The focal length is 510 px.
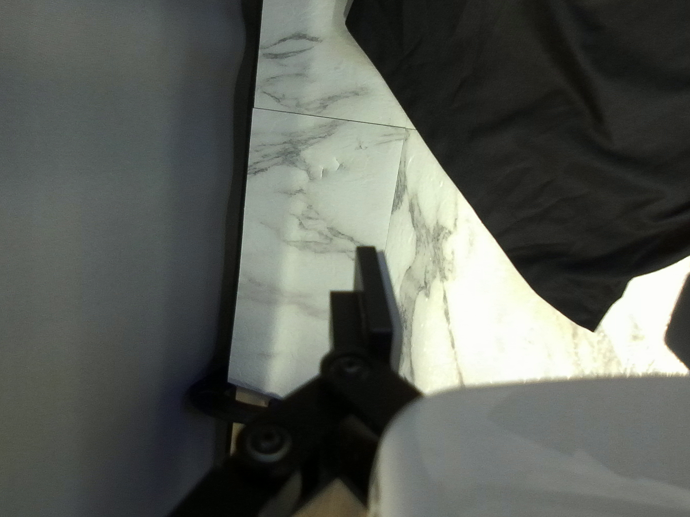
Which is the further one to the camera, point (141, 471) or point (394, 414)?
point (141, 471)

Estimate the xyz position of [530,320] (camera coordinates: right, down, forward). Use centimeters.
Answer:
(16.4, 5.6, 47.6)

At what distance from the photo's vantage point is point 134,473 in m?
0.515

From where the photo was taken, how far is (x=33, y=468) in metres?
0.389

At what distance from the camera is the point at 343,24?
47.6 centimetres

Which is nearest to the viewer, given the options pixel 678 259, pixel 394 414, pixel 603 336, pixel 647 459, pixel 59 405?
pixel 647 459

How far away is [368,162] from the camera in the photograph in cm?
49.4

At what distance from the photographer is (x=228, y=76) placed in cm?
51.6

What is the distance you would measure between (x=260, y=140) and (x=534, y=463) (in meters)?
0.489

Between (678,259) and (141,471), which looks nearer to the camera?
(678,259)

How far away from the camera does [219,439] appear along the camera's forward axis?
2.179 ft

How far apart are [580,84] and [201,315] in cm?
41.8

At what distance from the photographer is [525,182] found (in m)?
0.452

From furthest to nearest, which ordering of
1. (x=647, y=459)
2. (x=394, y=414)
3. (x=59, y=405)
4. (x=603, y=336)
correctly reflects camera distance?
1. (x=603, y=336)
2. (x=59, y=405)
3. (x=394, y=414)
4. (x=647, y=459)

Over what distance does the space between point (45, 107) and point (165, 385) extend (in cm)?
30.2

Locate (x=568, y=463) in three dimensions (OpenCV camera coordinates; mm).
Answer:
(29, 27, 71)

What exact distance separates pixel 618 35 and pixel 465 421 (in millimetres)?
430

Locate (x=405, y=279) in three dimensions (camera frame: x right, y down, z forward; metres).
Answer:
(0.057, 0.020, 0.506)

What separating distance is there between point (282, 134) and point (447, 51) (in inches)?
6.63

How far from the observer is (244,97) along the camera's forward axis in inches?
20.55

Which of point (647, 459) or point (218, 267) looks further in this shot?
point (218, 267)

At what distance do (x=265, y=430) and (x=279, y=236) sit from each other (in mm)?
450

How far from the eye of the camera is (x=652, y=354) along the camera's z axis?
1.476 feet
